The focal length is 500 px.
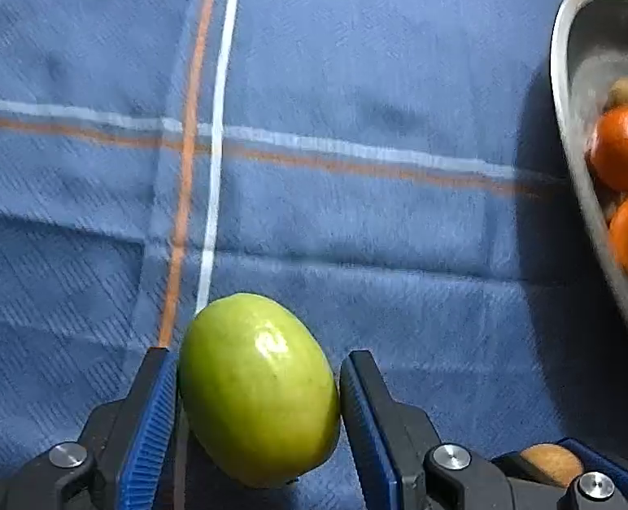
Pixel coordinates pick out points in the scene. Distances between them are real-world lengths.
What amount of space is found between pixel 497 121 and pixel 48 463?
0.668 ft

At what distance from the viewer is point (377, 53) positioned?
0.648 feet

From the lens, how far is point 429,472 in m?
0.079

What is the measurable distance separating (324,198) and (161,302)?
6.8 cm

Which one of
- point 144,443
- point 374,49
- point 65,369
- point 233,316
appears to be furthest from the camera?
point 374,49

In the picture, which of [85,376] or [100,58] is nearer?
[85,376]

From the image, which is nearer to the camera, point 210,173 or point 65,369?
point 65,369

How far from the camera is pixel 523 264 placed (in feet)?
0.622

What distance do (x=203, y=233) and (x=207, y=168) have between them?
0.024 meters

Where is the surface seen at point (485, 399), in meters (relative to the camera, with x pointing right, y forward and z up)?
(0.065, 0.174, -0.054)

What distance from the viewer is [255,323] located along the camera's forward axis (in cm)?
11.5

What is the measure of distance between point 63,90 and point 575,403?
0.240m

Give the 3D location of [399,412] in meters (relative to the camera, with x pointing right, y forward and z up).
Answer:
(0.018, 0.096, -0.032)

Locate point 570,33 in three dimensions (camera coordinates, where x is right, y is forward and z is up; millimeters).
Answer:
(121, 192, 98)

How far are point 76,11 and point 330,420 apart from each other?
0.604 ft

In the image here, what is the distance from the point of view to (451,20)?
8.27 inches

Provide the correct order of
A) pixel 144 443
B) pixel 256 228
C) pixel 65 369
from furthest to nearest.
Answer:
pixel 256 228
pixel 65 369
pixel 144 443

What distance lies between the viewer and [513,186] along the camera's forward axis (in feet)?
0.645

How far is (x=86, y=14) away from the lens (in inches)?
6.87

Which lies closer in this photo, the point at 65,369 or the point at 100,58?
the point at 65,369

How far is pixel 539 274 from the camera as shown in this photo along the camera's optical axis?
190mm

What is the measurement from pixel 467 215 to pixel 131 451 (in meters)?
0.151

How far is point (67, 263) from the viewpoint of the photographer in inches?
6.02
